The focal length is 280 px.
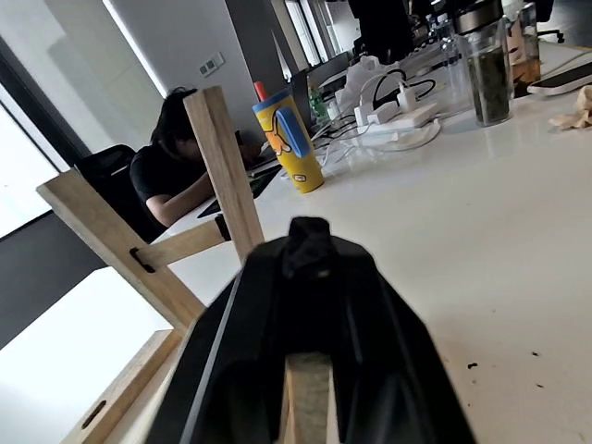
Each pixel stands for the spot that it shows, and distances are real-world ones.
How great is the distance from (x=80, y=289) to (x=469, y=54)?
1074 mm

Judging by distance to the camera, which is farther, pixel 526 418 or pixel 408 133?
pixel 408 133

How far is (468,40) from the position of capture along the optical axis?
445 millimetres

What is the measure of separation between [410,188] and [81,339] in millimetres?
637

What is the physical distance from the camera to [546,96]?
1.579 ft

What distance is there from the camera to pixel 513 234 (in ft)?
0.883

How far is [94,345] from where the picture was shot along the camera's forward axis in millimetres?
474

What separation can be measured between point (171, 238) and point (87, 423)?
0.722 feet

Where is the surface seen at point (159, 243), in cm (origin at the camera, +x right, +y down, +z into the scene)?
(-13.7, 0.8, 27.5)

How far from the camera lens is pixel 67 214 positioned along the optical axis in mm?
253

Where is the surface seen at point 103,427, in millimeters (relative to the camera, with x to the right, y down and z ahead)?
(-203, 198, 286)

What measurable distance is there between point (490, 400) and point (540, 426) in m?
0.026

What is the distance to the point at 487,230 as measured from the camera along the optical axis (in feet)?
0.945

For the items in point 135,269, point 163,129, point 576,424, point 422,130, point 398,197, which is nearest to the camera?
point 576,424

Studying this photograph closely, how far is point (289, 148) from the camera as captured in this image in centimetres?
59.1

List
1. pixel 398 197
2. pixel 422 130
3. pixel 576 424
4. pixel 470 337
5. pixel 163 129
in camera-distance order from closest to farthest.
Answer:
pixel 576 424 → pixel 470 337 → pixel 398 197 → pixel 422 130 → pixel 163 129

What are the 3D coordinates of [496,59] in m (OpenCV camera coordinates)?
(0.310, -0.278, 0.441)

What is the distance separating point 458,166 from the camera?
427 millimetres

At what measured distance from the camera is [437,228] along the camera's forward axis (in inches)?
12.90

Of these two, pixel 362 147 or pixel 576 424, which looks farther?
pixel 362 147

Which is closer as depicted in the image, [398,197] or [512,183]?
[512,183]

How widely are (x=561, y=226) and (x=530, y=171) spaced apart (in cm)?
11.7

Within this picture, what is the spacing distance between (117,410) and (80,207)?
0.715 ft
